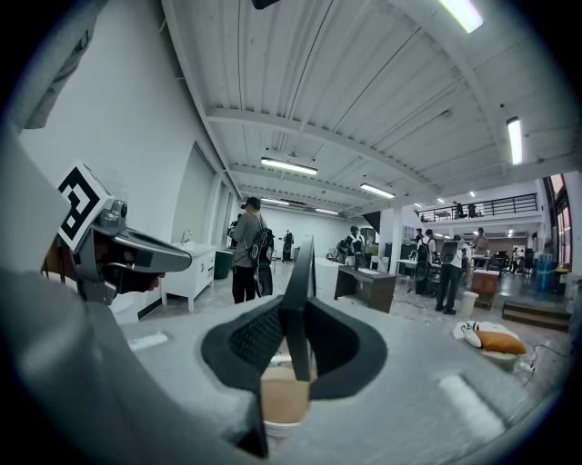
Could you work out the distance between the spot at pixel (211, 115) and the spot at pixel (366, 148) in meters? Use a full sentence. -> Going straight from the spot at pixel (211, 115) to the spot at pixel (366, 148) covers 2.68 m.
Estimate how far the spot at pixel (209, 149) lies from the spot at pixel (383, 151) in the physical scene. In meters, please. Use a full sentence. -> The estimated distance from the spot at pixel (209, 149) to the spot at pixel (383, 151) is 3.53 m.
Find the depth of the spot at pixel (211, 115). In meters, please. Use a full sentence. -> From the look of it, the spot at pixel (211, 115) is 1.57 m from the camera.
